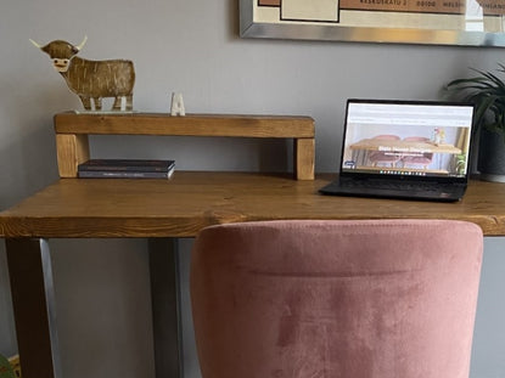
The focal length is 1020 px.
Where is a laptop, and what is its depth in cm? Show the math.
Location: (404, 150)
Opposite edges: (341, 156), (470, 142)
Span in the image = sqrt((470 - 341)**2 + (156 - 142)**2) = 130 px
True span ~ 32.3 cm
Depth = focal length * true span / span in the image = 1020 * 32.3 / 130 = 253.4 cm
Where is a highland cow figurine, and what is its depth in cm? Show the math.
Location: (93, 75)
Opposite edges: (32, 41), (132, 97)
Span in the image = sqrt((132 - 32)**2 + (97 - 41)**2) = 115 px
True span ~ 27.9 cm
Depth = focal length * true span / span in the image = 1020 * 27.9 / 115 = 247.5 cm
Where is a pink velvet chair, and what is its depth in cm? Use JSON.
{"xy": [334, 340], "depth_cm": 198.9}
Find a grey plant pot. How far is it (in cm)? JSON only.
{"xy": [504, 157], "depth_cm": 258.9}
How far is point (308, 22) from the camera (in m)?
2.613
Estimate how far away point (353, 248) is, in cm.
190.3
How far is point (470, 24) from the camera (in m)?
2.651
